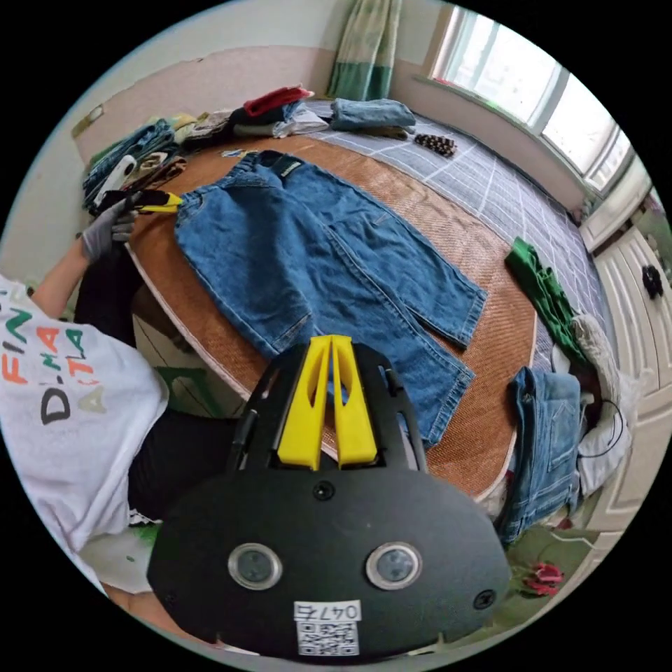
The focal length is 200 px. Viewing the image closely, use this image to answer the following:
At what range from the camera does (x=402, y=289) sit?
0.302 metres

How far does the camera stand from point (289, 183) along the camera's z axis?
0.345m

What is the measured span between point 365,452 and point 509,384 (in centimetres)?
37.7

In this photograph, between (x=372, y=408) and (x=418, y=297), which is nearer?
(x=372, y=408)

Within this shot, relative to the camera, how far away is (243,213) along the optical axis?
29.3 centimetres

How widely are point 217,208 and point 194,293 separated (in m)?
0.181

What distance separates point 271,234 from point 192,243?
0.154 metres

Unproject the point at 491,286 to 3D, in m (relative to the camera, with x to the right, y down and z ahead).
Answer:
(0.325, -0.118, 0.333)

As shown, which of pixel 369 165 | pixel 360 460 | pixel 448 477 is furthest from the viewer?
pixel 369 165

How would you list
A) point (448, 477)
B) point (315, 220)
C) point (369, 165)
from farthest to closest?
point (369, 165) > point (315, 220) > point (448, 477)

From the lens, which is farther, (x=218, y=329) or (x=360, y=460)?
(x=218, y=329)

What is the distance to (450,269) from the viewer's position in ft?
1.084

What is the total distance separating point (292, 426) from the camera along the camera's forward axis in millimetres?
69

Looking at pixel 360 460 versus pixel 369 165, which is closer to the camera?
pixel 360 460

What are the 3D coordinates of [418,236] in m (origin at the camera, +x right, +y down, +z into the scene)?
(0.162, -0.214, 0.345)

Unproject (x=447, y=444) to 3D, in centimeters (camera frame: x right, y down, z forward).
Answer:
(16.0, 15.0, 23.9)

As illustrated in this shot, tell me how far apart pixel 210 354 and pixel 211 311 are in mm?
65

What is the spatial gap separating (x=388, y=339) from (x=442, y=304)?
12.8 cm

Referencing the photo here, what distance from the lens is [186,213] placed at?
10.54 inches

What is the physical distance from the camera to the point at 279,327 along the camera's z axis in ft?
0.844

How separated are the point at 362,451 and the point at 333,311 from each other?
0.231 metres

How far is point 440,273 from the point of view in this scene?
1.064 ft

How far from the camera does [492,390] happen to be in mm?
269
